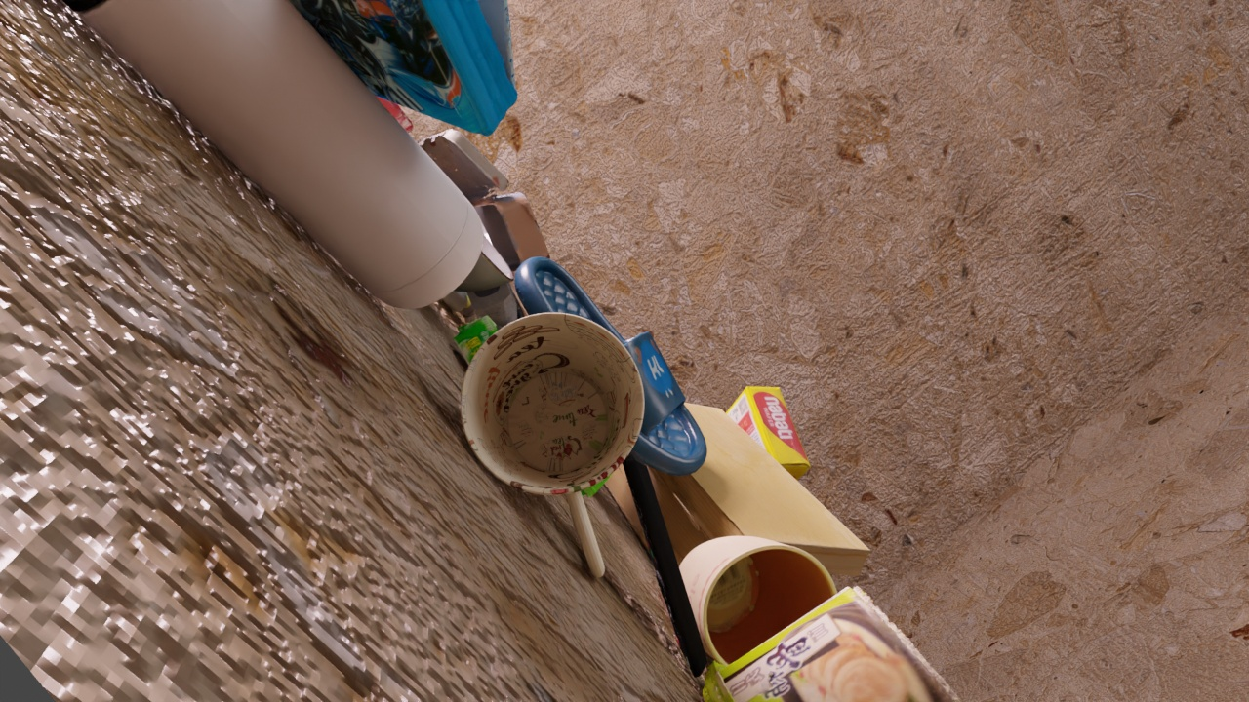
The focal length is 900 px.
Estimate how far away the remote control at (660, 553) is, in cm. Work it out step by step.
Edge pixels: (631, 454), (700, 674)
True size parallel to the image plane ≈ 12.1 cm
Apparent size = √((700 - 631)² + (674 - 454)²) = 231 px
Depth = focal length × true size / apparent size = 900 × 12.1 / 231 = 47.1 cm
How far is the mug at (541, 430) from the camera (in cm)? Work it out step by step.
Edge pixels: (596, 323), (596, 578)
True size parallel to the image plane ≈ 12.4 cm
Apparent size = 578 - 323 = 255 px
Depth = focal length × true size / apparent size = 900 × 12.4 / 255 = 43.8 cm
